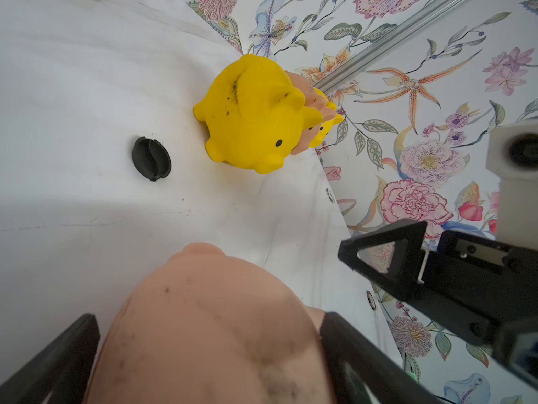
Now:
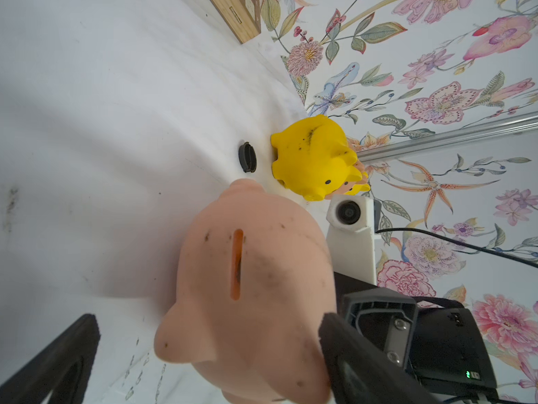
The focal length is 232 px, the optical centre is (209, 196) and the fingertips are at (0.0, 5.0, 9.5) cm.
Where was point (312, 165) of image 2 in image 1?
[250, 129]
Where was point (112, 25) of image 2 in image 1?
out of view
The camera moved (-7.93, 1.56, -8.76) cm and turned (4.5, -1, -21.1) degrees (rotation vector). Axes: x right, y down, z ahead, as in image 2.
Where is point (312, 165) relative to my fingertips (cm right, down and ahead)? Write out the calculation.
Same point in image 1: (250, 129)
Lens distortion: small
Without the rotation = (250, 129) rotated by (-4.5, 1, 21.1) degrees = (271, 167)
Shift in x = 271 - 312 = -41 px
Pixels from centre = 271 - 209 = 62 px
Depth = (focal length * move right - pixels from centre * move ahead) / shift = (232 * (-7.93) - 62 * (-8.76)) / (-41) = (-1839.76 - (-543.12)) / (-41) = -1296.64 / (-41) = 31.6 cm
Right of the camera: about 14.1 cm
Down from the camera: about -4.0 cm
From the fingertips = (right, down, depth) - fingertips = (14.1, -4.0, 31.6) - (0.0, 5.0, 9.5) = (14.1, -9.0, 22.1) cm
Between the fingers? no
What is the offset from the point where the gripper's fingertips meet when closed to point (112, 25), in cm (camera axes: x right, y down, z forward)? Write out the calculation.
Same point in image 1: out of view, so can't triangulate
Estimated depth: about 15.5 cm
Right of the camera: about -6.5 cm
Down from the camera: about -10.8 cm
From the fingertips = (right, down, depth) - fingertips = (-6.5, -10.8, 15.5) - (0.0, 5.0, 9.5) = (-6.5, -15.8, 6.0) cm
Between the fingers? no
